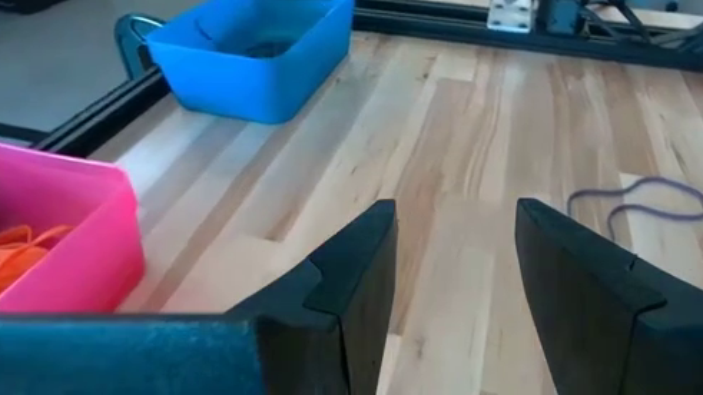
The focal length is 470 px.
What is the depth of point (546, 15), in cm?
52.4
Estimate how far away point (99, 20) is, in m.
2.671
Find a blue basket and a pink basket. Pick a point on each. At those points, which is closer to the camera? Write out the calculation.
Blue basket: pixel (236, 77), depth ≈ 37.2 cm
Pink basket: pixel (30, 188), depth ≈ 27.0 cm
Compare the depths: 27.0 < 37.2
Closer to the camera: pink basket
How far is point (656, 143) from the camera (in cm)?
39.7
